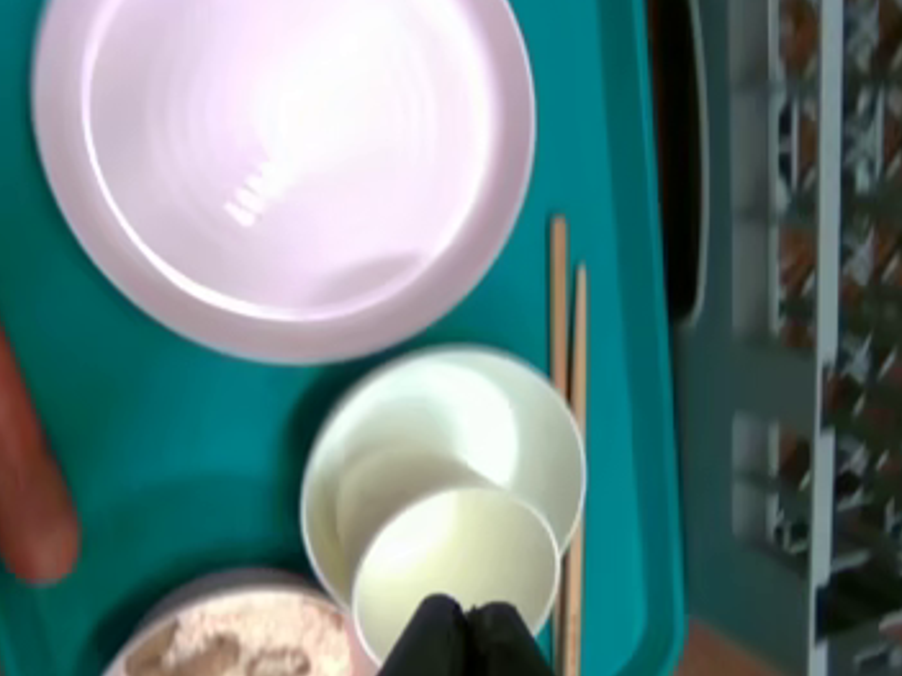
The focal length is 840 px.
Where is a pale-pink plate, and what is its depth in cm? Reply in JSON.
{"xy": [289, 93], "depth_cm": 32.1}
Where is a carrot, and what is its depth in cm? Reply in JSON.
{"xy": [19, 481], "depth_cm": 29.8}
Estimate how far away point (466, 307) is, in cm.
37.0
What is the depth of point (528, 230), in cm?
37.4
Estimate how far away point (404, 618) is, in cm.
29.0
